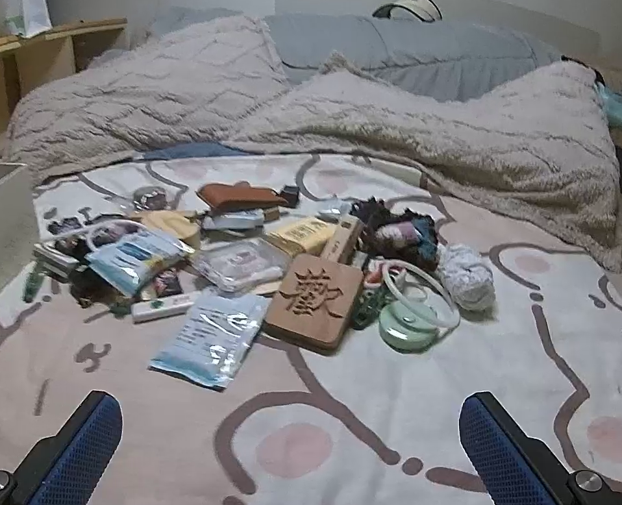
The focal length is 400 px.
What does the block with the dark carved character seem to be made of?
It seems to be made of wood.

Check whether the green round case near [408, 330] lies at a greater depth than the spot at [58, 219].
No.

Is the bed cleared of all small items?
No, there is a pile of small items on it.

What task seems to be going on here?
A gripper seems to be getting ready to pick up or sort things from a cluttered pile.

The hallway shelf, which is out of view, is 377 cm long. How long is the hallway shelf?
377 cm

Distance of the flat pale blue packet near [211, 337] from the lens? I need it in mm.
About 302 millimetres.

